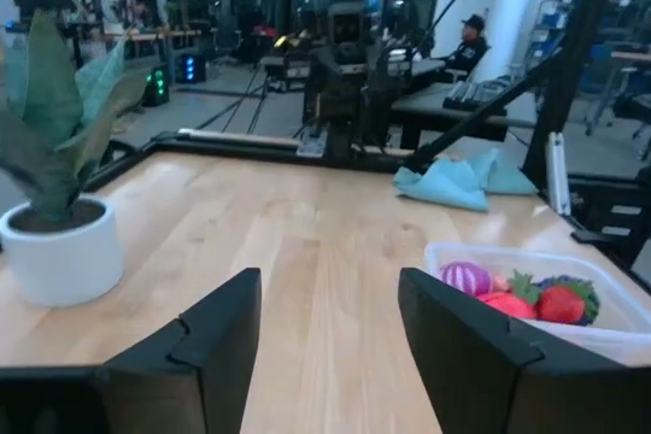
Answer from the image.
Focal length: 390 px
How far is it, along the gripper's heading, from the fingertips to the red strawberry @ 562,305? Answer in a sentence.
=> In the gripper's forward direction, the gap from the tips to the red strawberry @ 562,305 measures 0.185 meters.
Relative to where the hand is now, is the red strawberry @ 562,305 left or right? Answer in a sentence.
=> To bring the tool in line with the red strawberry @ 562,305, nudge it right.
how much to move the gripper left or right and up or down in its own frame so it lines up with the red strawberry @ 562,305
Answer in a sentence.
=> Aligning the claw with the red strawberry @ 562,305 in the tool frame takes 0.211 meters to the right and 0.123 meters down.
